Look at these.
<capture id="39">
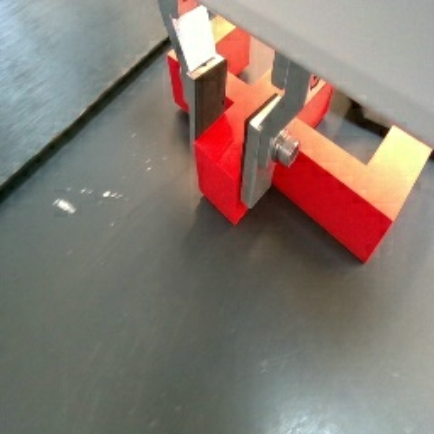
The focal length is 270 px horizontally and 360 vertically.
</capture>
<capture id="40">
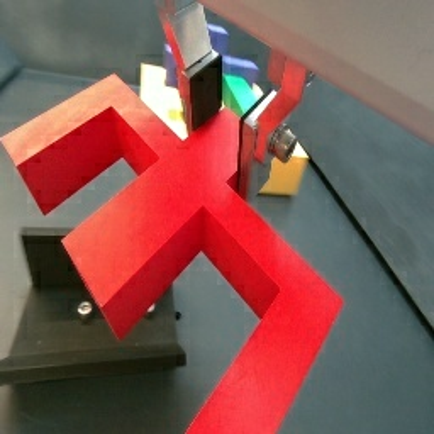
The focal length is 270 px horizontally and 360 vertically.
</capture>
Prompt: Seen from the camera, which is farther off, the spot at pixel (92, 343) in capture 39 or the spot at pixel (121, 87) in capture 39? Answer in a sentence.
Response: Comparing the spot at pixel (92, 343) in capture 39 with the spot at pixel (121, 87) in capture 39, the object at greater depth is the spot at pixel (121, 87) in capture 39.

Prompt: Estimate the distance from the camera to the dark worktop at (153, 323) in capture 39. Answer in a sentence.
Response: The camera sees the dark worktop at (153, 323) in capture 39 at a depth of 5.3 in.

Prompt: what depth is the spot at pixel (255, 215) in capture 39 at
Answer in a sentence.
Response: The estimated depth of the spot at pixel (255, 215) in capture 39 from the camera is 6.2 in.

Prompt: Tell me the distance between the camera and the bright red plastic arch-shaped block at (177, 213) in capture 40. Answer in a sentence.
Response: The camera sees the bright red plastic arch-shaped block at (177, 213) in capture 40 at a depth of 4.6 in.

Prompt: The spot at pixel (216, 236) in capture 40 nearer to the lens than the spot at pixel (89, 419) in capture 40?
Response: yep

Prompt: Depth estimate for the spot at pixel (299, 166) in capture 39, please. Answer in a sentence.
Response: The spot at pixel (299, 166) in capture 39 is at a depth of 5.8 in.

